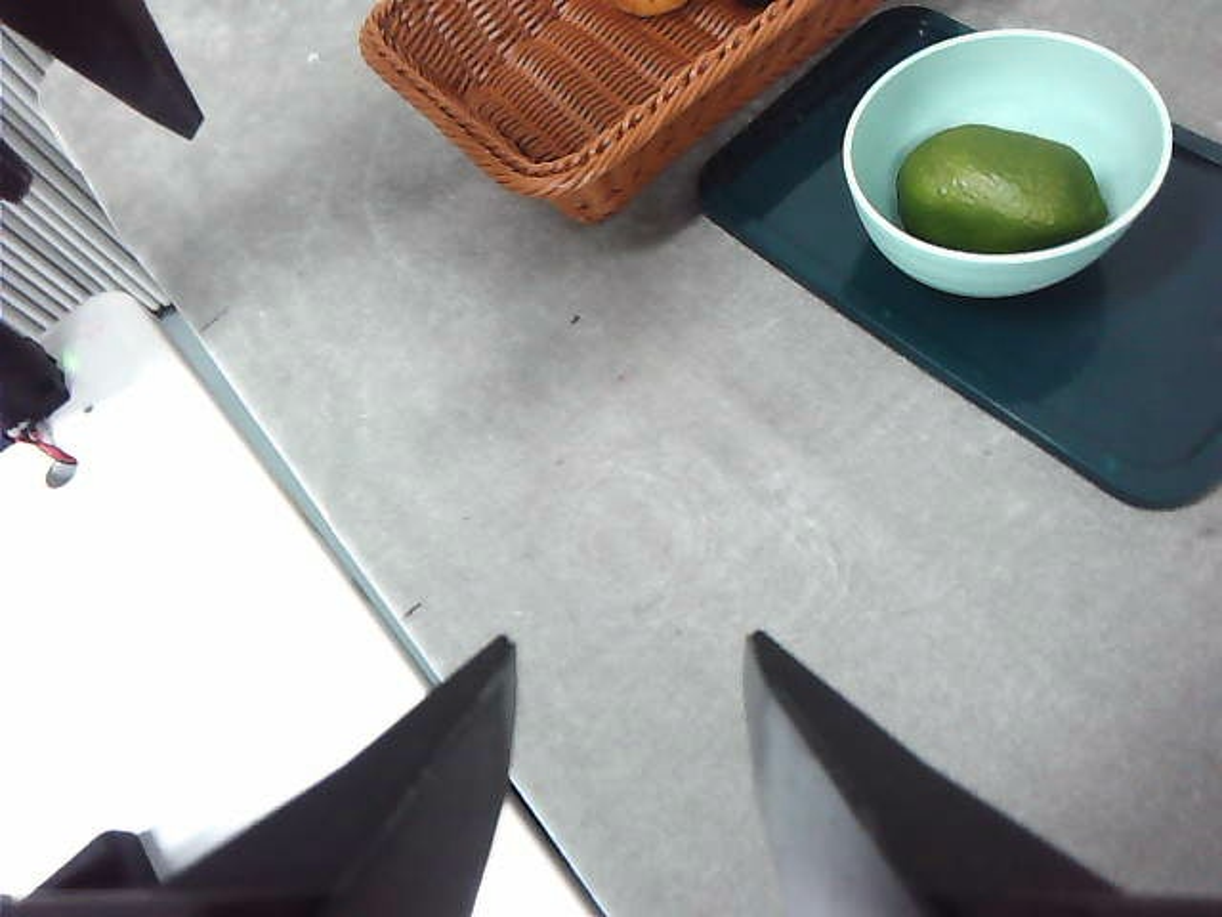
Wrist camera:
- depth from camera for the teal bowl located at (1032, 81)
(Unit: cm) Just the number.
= 36.8
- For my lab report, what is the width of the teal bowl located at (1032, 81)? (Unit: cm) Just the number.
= 11.9
